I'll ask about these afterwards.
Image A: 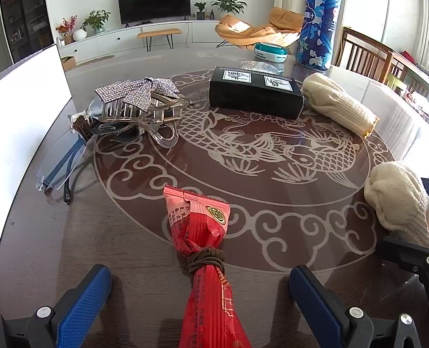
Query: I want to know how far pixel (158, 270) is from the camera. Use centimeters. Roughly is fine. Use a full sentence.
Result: Pixel (158, 270) has a depth from the camera of 10 centimetres.
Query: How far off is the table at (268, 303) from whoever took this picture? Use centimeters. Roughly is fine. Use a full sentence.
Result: In camera coordinates, the table at (268, 303) has a depth of 9 centimetres.
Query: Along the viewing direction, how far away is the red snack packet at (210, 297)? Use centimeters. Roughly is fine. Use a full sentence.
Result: The red snack packet at (210, 297) appears at a camera distance of 7 centimetres.
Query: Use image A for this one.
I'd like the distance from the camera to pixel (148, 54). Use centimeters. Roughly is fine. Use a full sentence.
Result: The camera depth at pixel (148, 54) is 39 centimetres.
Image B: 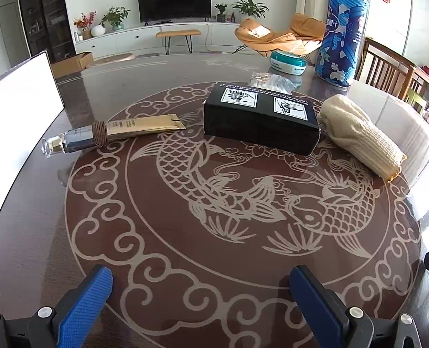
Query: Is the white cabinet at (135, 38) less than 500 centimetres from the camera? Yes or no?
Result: Yes
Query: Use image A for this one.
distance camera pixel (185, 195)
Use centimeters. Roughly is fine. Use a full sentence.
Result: In camera coordinates, pixel (185, 195) has a depth of 11 centimetres.
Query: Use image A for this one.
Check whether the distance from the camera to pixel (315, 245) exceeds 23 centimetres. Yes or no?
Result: No
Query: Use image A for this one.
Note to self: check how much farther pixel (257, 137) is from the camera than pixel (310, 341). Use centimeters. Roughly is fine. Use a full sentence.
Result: The camera's distance to pixel (257, 137) is greater than its distance to pixel (310, 341) by 11 centimetres.
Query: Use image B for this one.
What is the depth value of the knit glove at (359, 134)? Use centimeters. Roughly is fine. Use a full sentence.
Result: The camera sees the knit glove at (359, 134) at a depth of 18 centimetres.
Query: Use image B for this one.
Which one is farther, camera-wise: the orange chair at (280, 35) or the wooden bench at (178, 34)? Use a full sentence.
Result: Checking the orange chair at (280, 35) against the wooden bench at (178, 34), the farther from the camera turns out to be the wooden bench.
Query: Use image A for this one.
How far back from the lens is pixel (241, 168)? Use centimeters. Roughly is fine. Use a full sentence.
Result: From where the picture was taken, pixel (241, 168) is about 15 centimetres away.
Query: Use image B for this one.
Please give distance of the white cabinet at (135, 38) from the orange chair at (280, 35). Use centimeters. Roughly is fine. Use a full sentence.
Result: The straight-line distance between the white cabinet at (135, 38) and the orange chair at (280, 35) is 176 centimetres.
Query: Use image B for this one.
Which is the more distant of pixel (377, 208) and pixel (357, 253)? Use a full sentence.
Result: Given pixel (377, 208) and pixel (357, 253), the farther one from the lens is pixel (377, 208).
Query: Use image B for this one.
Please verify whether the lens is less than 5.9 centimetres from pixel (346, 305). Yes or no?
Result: No
